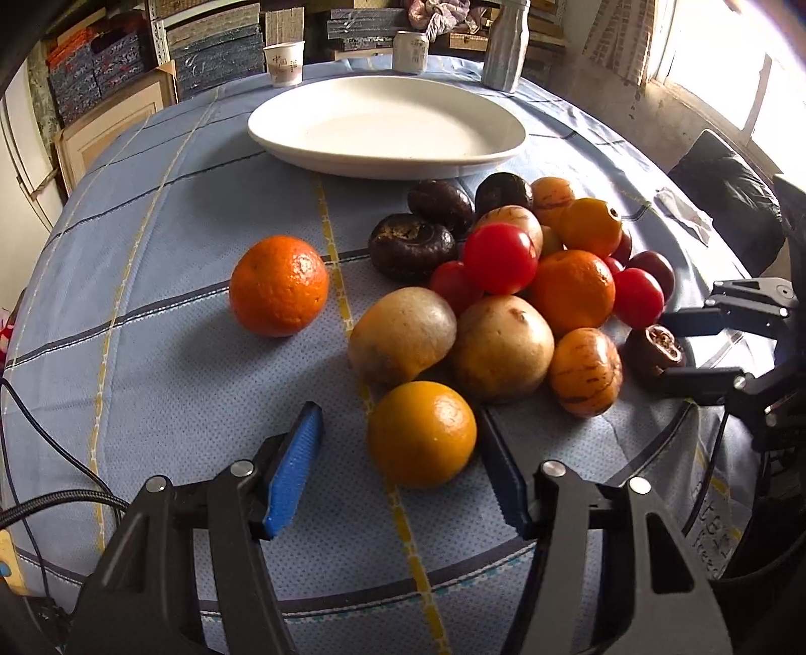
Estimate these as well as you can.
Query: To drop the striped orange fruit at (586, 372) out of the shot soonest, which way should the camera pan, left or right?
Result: Left
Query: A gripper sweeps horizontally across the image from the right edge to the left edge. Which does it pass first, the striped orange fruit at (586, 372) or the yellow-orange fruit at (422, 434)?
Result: The striped orange fruit
